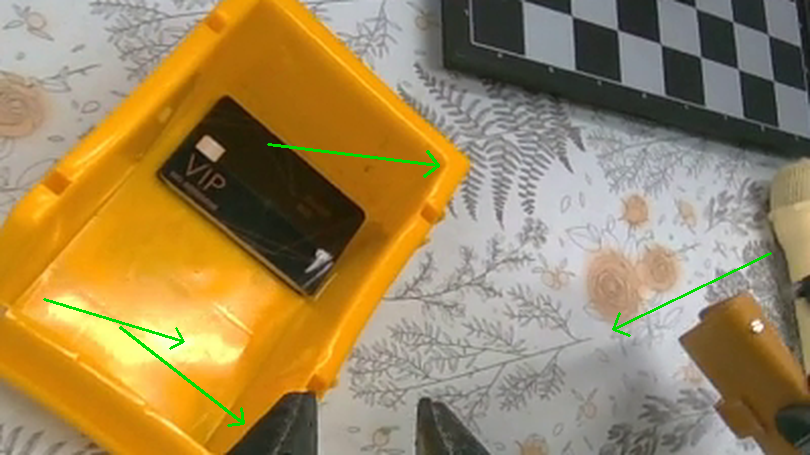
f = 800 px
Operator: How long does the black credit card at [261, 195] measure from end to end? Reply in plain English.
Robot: About 88 mm.
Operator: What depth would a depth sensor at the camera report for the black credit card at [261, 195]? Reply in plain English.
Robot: 372 mm.
